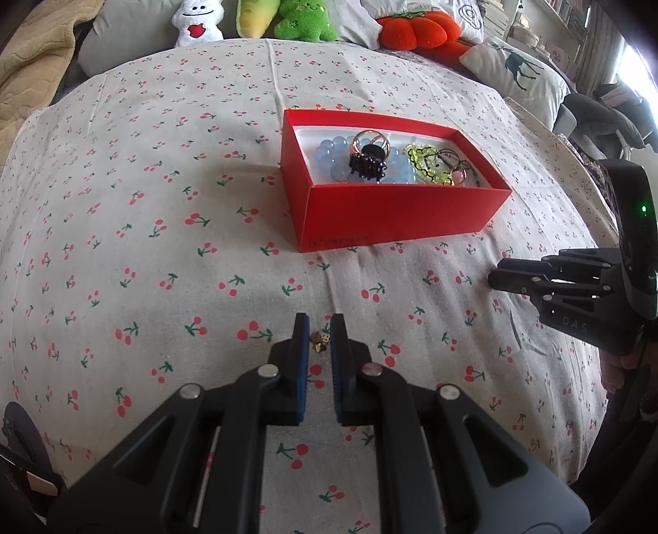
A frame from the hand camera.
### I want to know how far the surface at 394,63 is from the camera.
Approximately 374 millimetres

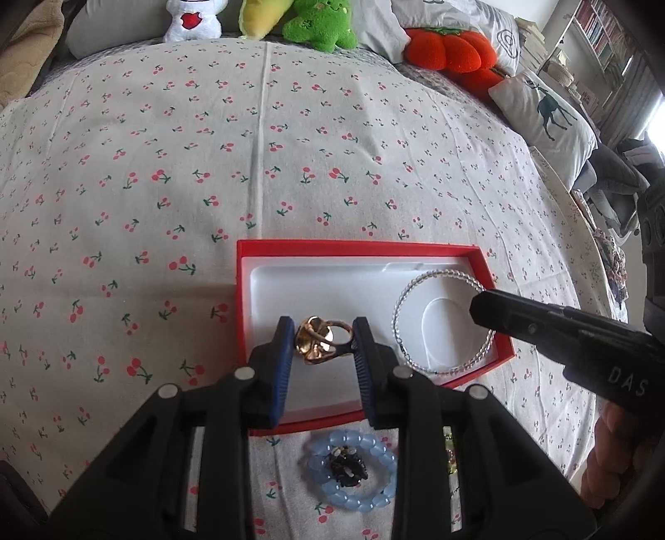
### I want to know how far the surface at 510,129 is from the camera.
Approximately 419 millimetres

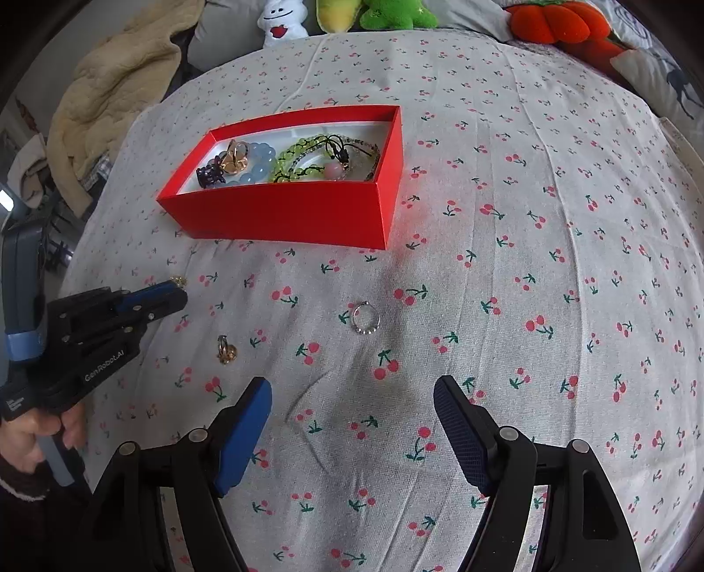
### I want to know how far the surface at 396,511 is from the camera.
Approximately 102 millimetres

